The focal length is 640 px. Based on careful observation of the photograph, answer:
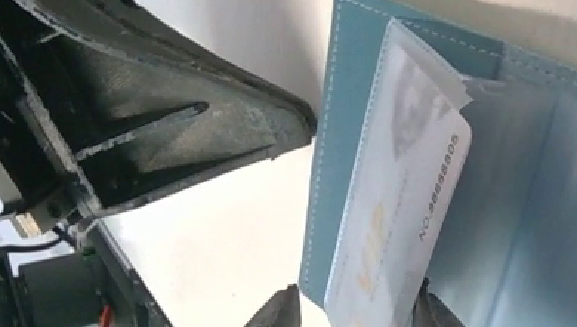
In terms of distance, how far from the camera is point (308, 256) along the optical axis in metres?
0.216

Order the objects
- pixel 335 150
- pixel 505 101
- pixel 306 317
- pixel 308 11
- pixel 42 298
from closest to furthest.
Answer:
1. pixel 505 101
2. pixel 335 150
3. pixel 308 11
4. pixel 306 317
5. pixel 42 298

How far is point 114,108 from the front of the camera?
23.1 cm

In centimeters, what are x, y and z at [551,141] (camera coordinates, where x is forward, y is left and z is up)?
(13.5, -5.7, 0.5)

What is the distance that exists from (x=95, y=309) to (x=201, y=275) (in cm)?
21.0

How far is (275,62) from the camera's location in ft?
0.800

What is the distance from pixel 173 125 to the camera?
0.226 meters

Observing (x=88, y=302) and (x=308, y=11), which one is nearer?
(x=308, y=11)

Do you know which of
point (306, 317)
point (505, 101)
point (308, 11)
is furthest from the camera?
point (306, 317)

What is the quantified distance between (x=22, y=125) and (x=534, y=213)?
17.2 cm

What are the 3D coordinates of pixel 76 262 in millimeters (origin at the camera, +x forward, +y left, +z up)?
(540, 173, -82)

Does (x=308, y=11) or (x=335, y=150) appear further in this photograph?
(x=308, y=11)

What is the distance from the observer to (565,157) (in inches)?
5.20

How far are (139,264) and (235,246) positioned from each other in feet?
0.625

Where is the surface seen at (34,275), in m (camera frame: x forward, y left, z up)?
(0.519, 0.198, -0.090)

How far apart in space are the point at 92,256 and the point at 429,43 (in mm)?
451

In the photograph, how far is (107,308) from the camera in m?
0.530

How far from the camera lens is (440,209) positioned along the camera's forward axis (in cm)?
12.5

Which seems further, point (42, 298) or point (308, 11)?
point (42, 298)

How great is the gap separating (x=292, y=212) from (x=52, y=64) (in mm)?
99

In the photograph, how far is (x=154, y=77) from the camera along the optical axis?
222 mm

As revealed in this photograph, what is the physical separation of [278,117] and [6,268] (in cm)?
38.4

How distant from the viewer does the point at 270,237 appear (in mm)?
275
